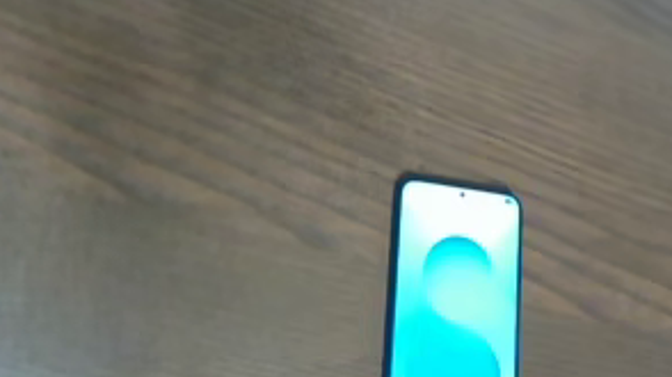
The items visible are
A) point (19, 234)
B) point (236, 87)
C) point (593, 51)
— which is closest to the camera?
point (19, 234)

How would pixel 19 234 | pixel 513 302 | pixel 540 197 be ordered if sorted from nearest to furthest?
pixel 19 234
pixel 513 302
pixel 540 197

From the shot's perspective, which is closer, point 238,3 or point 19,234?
point 19,234

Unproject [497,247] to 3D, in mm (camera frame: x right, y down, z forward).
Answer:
(87, 32, 409)

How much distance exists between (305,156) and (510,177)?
125 millimetres

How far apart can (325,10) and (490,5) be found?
0.351ft

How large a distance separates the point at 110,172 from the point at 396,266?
152mm

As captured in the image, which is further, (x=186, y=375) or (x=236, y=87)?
(x=236, y=87)

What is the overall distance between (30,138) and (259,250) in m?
0.12

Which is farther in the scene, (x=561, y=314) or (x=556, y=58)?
(x=556, y=58)

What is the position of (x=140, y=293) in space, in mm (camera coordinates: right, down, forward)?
(-91, 49, 341)

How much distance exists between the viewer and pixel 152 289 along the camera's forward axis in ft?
1.13

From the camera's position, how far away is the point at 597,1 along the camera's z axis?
1.576 ft

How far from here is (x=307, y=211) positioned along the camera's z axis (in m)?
0.38

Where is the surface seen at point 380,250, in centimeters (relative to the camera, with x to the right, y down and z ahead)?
(2.3, 3.2, 39.2)

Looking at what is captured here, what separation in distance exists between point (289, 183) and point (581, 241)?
18.2 cm

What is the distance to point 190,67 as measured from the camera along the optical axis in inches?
14.53

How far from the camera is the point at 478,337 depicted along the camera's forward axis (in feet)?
1.30

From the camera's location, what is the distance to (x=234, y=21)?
0.38 m

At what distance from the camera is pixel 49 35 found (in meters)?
0.34

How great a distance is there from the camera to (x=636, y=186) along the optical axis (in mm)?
465

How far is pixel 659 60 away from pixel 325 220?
10.25 inches

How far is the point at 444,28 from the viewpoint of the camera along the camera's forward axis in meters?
0.43
